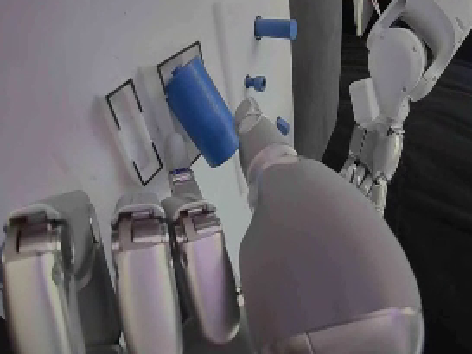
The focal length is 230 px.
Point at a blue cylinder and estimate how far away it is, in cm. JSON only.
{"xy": [194, 97], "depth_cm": 15.0}
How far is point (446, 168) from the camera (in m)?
1.02
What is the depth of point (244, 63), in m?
0.23
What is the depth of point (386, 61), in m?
0.25
